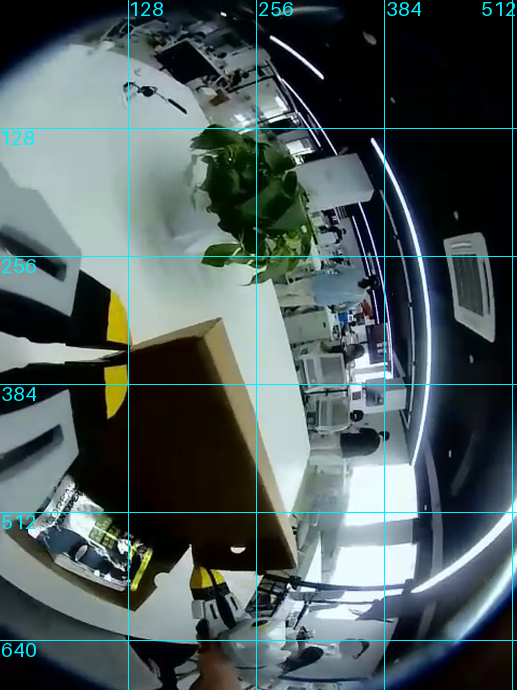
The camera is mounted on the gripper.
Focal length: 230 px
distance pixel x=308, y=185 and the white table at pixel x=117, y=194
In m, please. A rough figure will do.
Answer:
5.32
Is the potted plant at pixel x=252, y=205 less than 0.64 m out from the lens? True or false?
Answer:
True
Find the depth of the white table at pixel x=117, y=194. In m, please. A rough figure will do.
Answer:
0.31
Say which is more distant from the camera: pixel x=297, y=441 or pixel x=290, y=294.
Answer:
pixel x=290, y=294
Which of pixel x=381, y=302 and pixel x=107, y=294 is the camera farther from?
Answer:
pixel x=381, y=302
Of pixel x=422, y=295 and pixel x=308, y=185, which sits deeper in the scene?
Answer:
pixel x=308, y=185
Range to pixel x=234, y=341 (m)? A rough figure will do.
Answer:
0.61
